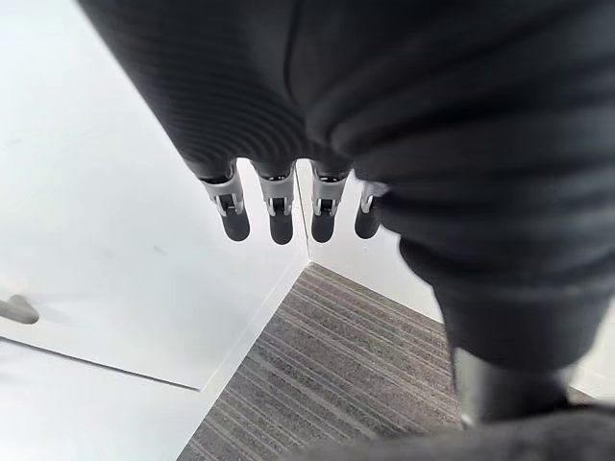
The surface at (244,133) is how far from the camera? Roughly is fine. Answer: 8 cm
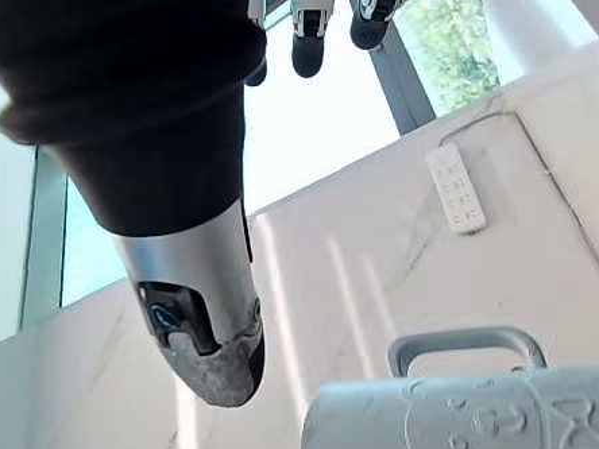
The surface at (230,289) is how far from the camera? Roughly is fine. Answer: 8 cm
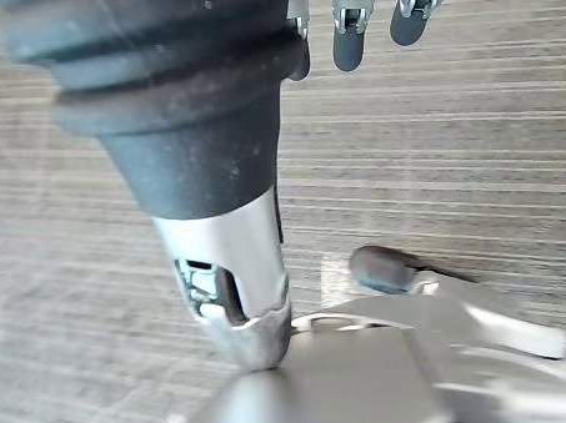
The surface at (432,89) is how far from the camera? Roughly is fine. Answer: 57 cm
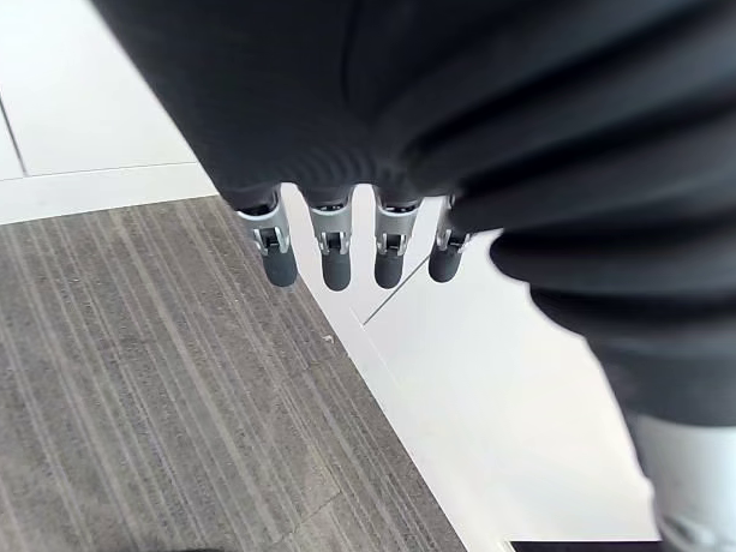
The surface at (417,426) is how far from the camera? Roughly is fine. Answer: 67 cm
